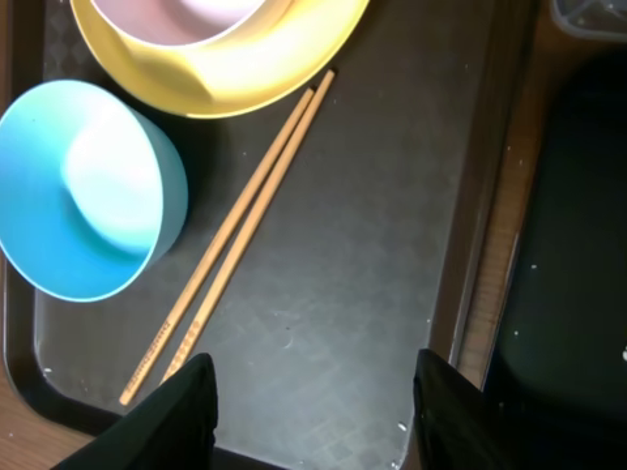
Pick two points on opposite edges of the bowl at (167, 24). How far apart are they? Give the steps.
Physical size ≈ 8.2 cm
Edges: (110, 24), (272, 24)
Apparent size = 272 − 110 = 162 px
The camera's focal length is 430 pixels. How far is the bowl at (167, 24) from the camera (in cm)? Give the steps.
Distance = focal length × physical size / apparent size = 430 × 8.2 / 162 = 21.8 cm
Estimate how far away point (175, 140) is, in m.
0.262
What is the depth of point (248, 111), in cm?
23.1
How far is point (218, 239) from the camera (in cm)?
26.0
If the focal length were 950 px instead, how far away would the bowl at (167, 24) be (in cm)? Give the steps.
Distance = focal length × physical size / apparent size = 950 × 8.2 / 162 = 48.1 cm
